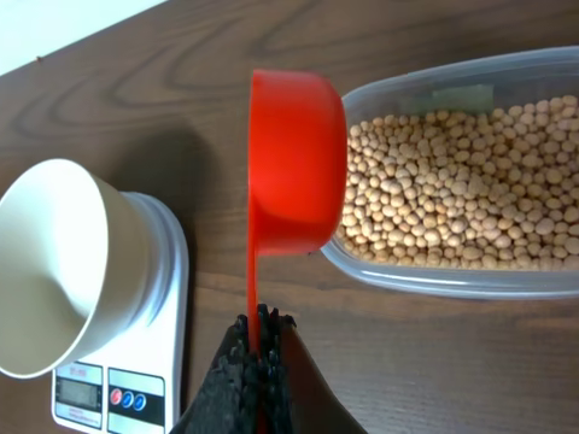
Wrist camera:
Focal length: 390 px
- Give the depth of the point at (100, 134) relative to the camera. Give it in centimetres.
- 44.0 centimetres.
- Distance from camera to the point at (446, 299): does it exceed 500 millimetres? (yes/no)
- No.
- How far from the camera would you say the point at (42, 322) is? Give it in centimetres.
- 32.8 centimetres.
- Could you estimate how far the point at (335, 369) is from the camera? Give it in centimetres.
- 27.8 centimetres.
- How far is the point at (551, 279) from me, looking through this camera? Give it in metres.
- 0.184 metres.
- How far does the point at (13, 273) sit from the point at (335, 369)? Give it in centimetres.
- 29.4 centimetres.
